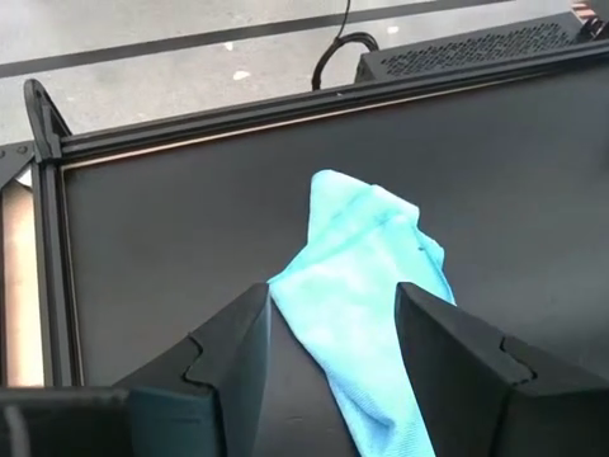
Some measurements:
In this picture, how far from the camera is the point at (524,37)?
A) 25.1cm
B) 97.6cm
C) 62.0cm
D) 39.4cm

B

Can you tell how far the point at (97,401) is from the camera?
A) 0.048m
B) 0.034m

B

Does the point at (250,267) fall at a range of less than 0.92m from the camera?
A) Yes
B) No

A

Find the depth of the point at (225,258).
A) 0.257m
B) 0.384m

B

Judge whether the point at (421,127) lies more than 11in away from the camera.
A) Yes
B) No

A

